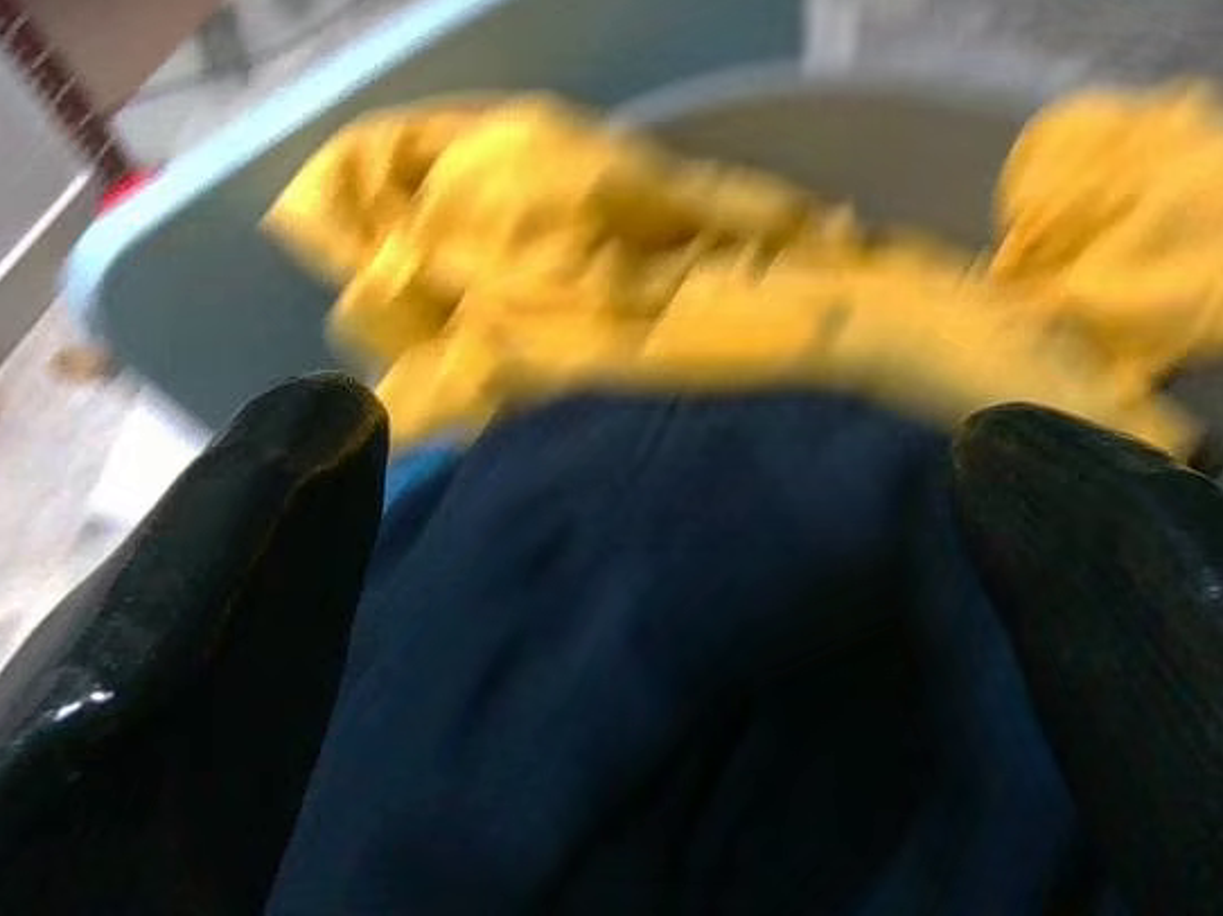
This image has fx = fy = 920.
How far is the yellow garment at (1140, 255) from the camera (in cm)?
31.8
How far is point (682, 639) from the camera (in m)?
0.15
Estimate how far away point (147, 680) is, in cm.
5.7
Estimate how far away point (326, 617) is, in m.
0.08
